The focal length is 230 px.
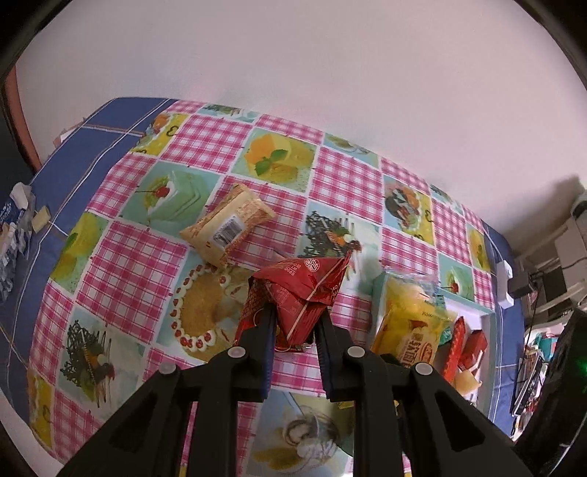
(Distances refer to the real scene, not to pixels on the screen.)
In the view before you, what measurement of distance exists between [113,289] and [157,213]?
0.113 metres

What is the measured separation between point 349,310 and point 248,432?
185 millimetres

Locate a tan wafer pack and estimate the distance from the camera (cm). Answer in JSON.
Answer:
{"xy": [228, 229], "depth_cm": 23.4}

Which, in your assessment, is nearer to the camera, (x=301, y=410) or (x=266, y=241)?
(x=301, y=410)

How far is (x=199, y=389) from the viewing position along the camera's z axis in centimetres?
6.1

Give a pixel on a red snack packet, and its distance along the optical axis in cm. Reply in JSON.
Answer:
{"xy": [299, 293], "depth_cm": 10.6}

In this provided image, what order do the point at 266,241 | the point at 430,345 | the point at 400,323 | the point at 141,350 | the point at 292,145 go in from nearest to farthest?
the point at 430,345 < the point at 400,323 < the point at 141,350 < the point at 266,241 < the point at 292,145

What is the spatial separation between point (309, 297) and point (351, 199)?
0.268 metres

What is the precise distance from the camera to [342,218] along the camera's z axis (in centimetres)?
31.9

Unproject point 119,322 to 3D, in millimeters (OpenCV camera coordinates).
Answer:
(-192, 79, 186)

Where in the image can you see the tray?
(490, 317)

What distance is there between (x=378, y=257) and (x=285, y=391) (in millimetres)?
217

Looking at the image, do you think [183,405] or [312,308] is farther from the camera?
[312,308]

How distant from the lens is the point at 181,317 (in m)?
0.212

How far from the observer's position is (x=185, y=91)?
1.167 feet

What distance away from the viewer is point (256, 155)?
331mm

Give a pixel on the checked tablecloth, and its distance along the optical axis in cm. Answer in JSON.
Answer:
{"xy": [139, 257], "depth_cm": 22.5}

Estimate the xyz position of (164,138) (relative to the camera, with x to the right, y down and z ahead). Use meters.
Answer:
(-0.224, -0.198, 0.311)

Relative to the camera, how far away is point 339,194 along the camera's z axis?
0.337m

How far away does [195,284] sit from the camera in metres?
0.232

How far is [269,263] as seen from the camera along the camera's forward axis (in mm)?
263
